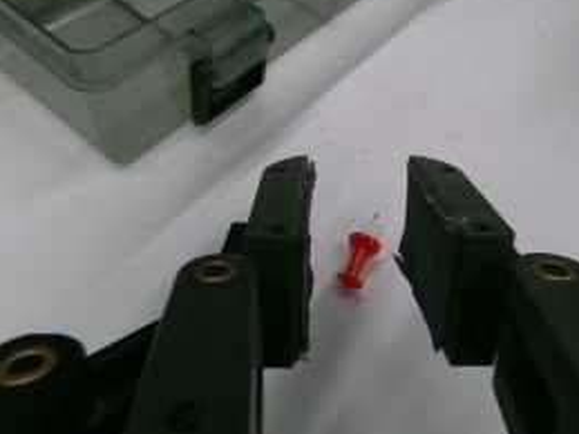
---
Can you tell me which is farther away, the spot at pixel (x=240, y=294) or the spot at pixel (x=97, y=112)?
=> the spot at pixel (x=97, y=112)
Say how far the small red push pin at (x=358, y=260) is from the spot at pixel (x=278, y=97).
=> around 2.5 in
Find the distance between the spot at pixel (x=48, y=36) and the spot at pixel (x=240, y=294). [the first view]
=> around 3.0 in
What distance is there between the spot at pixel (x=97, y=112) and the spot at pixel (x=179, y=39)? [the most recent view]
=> around 1.0 in
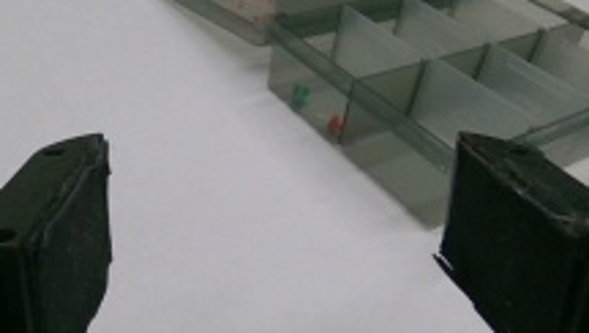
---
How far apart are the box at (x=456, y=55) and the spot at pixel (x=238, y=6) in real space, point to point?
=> around 6.2 in
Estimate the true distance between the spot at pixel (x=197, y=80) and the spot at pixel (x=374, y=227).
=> around 5.3 in
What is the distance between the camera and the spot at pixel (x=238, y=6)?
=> around 15.6 in
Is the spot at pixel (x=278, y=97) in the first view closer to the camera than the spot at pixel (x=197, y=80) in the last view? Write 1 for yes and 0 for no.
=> 1
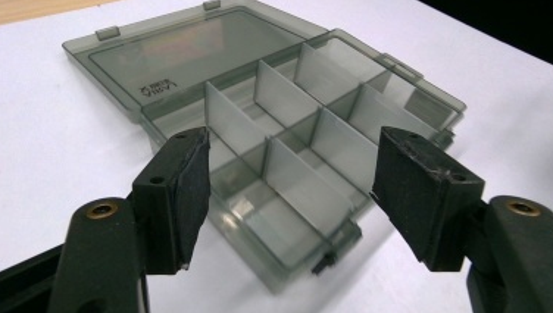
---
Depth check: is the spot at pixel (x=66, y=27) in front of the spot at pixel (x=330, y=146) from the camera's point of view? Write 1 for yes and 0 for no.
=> 0
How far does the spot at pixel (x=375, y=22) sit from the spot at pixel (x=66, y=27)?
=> around 13.8 in
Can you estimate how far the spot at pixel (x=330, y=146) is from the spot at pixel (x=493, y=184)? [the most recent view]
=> around 5.5 in
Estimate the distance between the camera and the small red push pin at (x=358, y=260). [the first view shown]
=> around 5.0 in
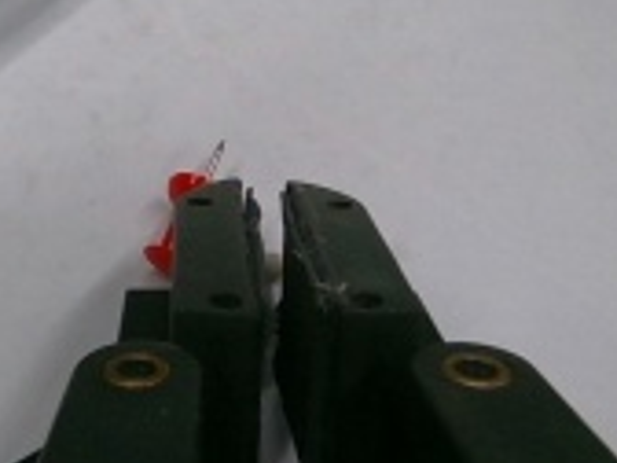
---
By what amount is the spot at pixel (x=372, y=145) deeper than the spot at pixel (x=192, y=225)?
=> around 1.6 in
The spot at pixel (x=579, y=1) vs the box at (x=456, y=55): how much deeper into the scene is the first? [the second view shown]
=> around 8.4 in
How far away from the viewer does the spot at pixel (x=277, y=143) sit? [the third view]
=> around 7.3 in
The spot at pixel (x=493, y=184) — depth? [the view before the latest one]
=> around 9.9 in
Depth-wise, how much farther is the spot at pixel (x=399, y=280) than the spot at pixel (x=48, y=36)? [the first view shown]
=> around 1.0 in
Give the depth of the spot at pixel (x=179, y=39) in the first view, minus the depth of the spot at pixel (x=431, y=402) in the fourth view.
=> 2.0 in
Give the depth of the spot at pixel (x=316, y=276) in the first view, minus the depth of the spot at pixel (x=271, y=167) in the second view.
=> -5.9 in
